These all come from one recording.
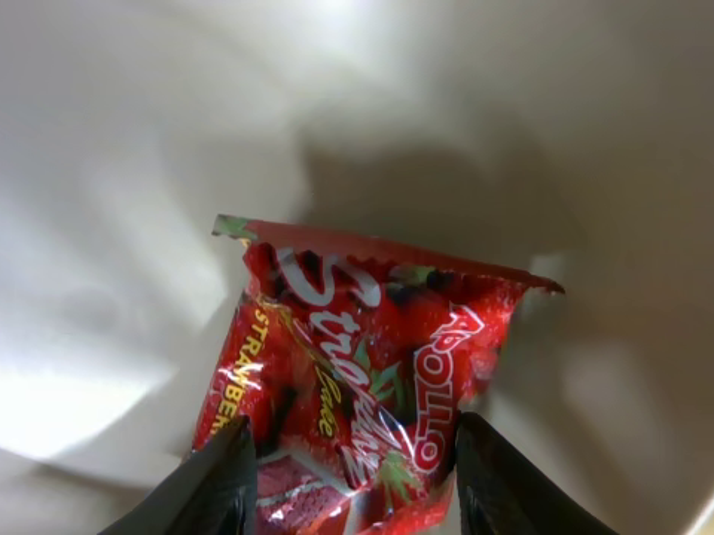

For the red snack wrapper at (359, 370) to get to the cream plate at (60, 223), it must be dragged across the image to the left.
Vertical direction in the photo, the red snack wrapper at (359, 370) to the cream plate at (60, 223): up.
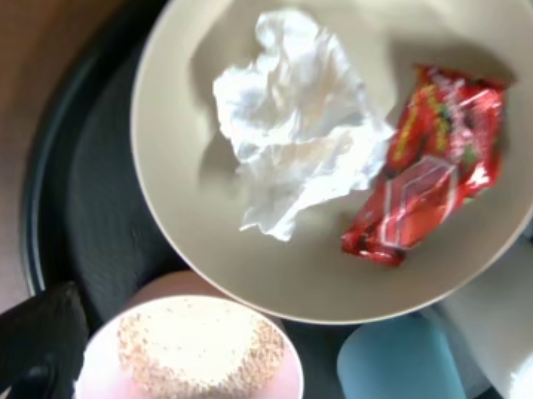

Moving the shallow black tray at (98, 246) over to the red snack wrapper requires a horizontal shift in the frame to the right.
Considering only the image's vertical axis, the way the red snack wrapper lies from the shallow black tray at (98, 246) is up.
